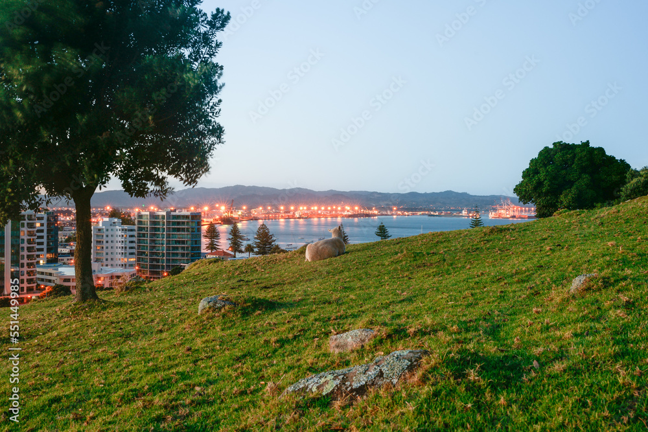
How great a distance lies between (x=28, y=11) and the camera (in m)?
12.2

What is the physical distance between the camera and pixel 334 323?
31.8ft

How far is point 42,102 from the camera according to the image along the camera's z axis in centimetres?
1267

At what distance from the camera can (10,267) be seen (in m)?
76.2

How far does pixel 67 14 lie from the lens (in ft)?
41.6

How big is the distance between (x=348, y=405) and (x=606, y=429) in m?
2.93

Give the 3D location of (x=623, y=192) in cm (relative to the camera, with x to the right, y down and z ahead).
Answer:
(3154, -253, 3634)

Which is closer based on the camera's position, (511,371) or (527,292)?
(511,371)

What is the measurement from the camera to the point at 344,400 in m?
4.88

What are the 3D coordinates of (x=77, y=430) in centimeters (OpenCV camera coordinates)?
(-392, 341, 548)

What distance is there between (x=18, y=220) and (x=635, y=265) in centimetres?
2267

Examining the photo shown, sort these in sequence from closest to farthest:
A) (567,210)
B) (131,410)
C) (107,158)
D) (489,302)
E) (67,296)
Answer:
(131,410), (489,302), (107,158), (67,296), (567,210)

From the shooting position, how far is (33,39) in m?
12.8

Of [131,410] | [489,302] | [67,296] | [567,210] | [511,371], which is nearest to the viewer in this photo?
[511,371]

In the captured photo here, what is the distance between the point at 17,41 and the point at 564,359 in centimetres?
1839

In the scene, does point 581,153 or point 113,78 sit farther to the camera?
point 581,153

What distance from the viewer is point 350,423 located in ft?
14.4

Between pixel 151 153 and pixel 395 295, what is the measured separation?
1184 centimetres

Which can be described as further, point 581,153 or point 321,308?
point 581,153

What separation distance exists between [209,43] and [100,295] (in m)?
15.2

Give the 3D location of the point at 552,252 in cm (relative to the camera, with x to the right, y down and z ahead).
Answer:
(969, 154, 1462)

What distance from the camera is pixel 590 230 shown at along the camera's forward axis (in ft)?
56.4

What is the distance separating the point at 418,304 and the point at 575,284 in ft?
13.4
